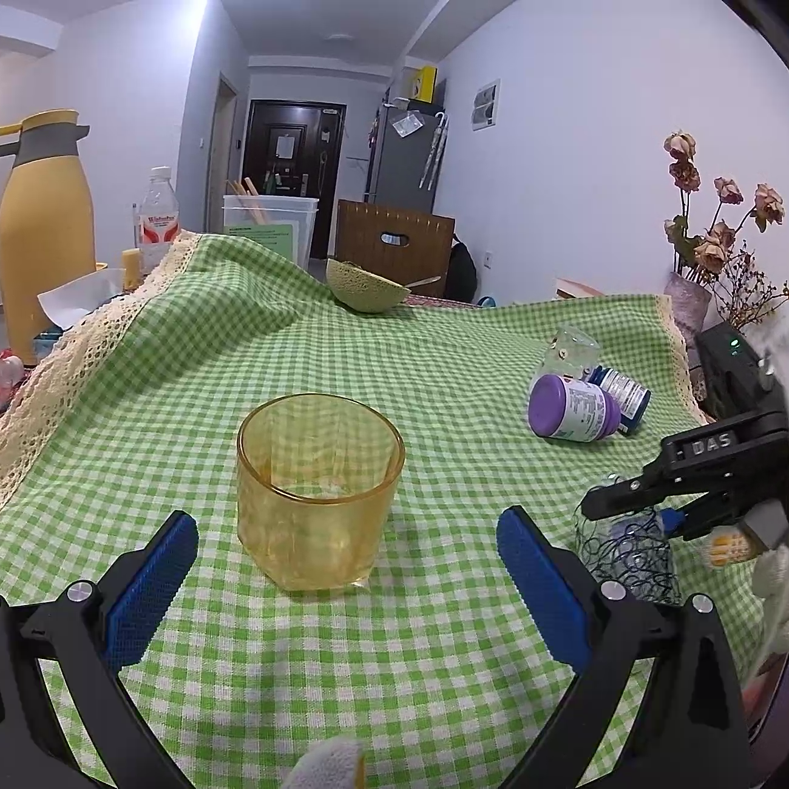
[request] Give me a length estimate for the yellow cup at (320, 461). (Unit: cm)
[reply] 9.9 cm
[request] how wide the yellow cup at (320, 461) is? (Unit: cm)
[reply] 6.7 cm
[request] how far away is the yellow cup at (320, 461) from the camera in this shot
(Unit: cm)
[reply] 20.2 cm
